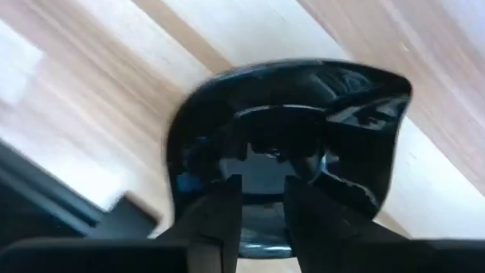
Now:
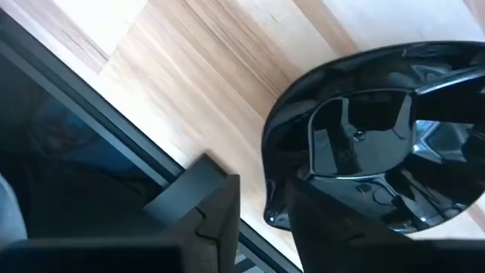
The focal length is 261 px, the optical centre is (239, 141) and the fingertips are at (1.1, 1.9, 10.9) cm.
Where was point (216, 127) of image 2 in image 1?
[131, 168]
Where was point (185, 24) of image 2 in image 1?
[82, 71]
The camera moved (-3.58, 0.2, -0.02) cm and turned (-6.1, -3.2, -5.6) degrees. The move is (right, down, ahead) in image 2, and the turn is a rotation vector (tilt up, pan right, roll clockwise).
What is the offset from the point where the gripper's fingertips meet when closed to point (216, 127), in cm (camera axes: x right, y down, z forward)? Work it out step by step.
Match in image 1: (131, 168)
Lens distortion: small
Without the rotation = (131, 168) rotated by (6.1, 3.2, 5.6) degrees = (147, 130)
Disparity in x = 147 − 216 = -69 px
Pixels from centre = 147 − 239 = -92 px
Depth = (focal length × move right − pixels from centre × move ahead) / disparity = (261 × (-3.58) − (-92) × (-0.02)) / (-69) = (-934.38 − 1.84) / (-69) = -936.22 / (-69) = 13.6 cm
Right of the camera = (x − centre x) × depth / focal length = (216 − 239) × 13.6 / 261 = -1.2 cm
Down from the camera = (y − centre y) × depth / focal length = (127 − 141) × 13.6 / 261 = -0.7 cm
From the fingertips = (right, down, depth) − fingertips = (-1.2, -0.7, 13.6) − (1.1, 1.9, 10.9) = (-2.3, -2.6, 2.7) cm
Between the fingers? no
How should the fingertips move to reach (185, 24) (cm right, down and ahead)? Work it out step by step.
Match in image 1: (82, 71)
Lens distortion: small
Without the rotation = (82, 71) rotated by (6.1, 3.2, 5.6) degrees = (105, 28)
Disparity in x = 105 − 185 = -80 px
Pixels from centre = 105 − 239 = -134 px
Depth = (focal length × move right − pixels from centre × move ahead) / disparity = (261 × (-3.58) − (-134) × (-0.02)) / (-80) = (-934.38 − 2.68) / (-80) = -937.06 / (-80) = 11.7 cm
Right of the camera = (x − centre x) × depth / focal length = (185 − 239) × 11.7 / 261 = -2.4 cm
Down from the camera = (y − centre y) × depth / focal length = (24 − 141) × 11.7 / 261 = -5.2 cm
From the fingertips = (right, down, depth) − fingertips = (-2.4, -5.2, 11.7) − (1.1, 1.9, 10.9) = (-3.5, -7.1, 0.8) cm
Between the fingers? no
